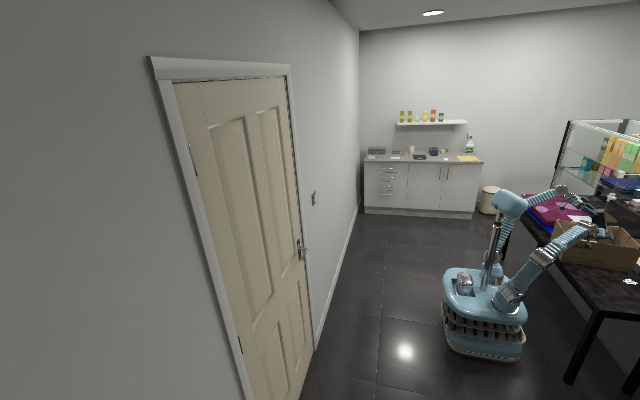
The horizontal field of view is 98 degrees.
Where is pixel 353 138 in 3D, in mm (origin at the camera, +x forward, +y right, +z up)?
(3708, 446, 820)

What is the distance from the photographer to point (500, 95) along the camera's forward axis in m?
3.63

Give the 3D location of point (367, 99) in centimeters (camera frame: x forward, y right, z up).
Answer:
(405.6, 69.2, 146.5)

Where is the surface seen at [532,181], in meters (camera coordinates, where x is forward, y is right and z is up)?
(3.950, 3.017, 0.263)

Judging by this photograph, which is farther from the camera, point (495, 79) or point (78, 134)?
point (495, 79)

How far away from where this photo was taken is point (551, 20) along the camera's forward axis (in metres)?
3.21

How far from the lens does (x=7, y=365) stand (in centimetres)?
42.1

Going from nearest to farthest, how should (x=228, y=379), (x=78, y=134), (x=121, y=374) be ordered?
(x=78, y=134)
(x=121, y=374)
(x=228, y=379)

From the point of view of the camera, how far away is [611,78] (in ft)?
10.77

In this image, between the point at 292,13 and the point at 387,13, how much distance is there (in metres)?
1.74

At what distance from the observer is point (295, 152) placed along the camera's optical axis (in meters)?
1.56

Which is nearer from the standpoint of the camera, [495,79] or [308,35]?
[308,35]

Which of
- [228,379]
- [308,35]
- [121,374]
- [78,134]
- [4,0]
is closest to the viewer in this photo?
[4,0]

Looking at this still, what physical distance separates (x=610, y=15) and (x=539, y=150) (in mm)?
1552

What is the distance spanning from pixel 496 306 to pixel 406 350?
745mm

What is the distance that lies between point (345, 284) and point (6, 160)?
2738 millimetres

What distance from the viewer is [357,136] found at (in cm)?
407.8

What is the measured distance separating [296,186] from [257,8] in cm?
86.8

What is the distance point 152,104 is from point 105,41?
0.462ft

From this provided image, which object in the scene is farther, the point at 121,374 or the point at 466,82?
the point at 466,82

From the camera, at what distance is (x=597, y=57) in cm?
323.8

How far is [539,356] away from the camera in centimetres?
204.8

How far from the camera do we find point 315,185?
6.641ft
